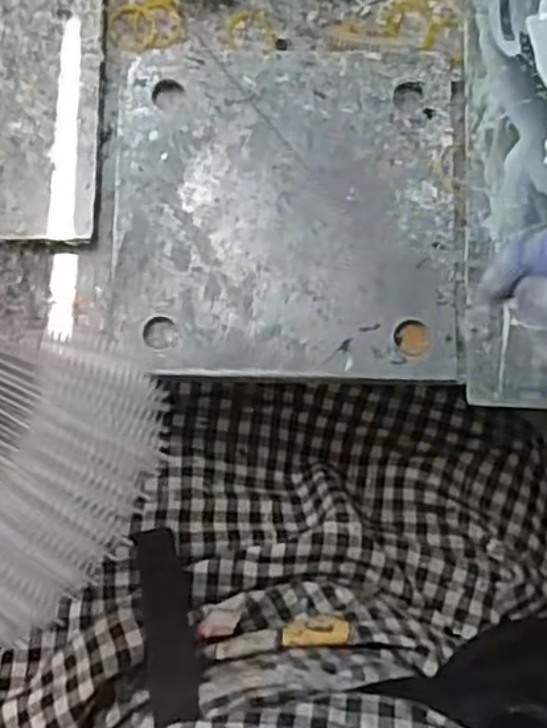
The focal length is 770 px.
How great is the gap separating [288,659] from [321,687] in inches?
0.89

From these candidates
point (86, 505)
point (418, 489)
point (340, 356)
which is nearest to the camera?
point (86, 505)

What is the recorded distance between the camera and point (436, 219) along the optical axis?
1.436 feet

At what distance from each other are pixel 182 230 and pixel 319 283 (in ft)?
0.273

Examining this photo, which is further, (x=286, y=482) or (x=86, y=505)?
(x=286, y=482)

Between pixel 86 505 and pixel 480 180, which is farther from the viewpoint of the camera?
pixel 480 180

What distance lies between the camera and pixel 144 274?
17.04 inches

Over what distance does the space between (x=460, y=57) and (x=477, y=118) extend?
4.0cm

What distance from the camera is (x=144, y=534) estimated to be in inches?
19.27

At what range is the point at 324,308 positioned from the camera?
1.424ft

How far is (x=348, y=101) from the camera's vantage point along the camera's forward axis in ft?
1.442

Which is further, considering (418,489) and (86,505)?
(418,489)

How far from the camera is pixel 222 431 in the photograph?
548 millimetres

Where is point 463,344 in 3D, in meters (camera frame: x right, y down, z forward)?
(0.106, -0.011, 0.434)

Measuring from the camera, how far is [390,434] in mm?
577

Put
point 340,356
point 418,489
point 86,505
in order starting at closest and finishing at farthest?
point 86,505, point 340,356, point 418,489

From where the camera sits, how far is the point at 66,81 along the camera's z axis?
43.2 centimetres

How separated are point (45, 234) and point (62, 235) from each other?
1.0cm

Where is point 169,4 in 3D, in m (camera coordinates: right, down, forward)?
(-0.062, -0.215, 0.448)

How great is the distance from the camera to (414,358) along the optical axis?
0.433m

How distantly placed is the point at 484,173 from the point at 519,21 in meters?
0.095

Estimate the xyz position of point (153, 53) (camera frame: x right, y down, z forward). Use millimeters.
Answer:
(-70, -183, 441)

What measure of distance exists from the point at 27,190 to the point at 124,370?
11.7 centimetres
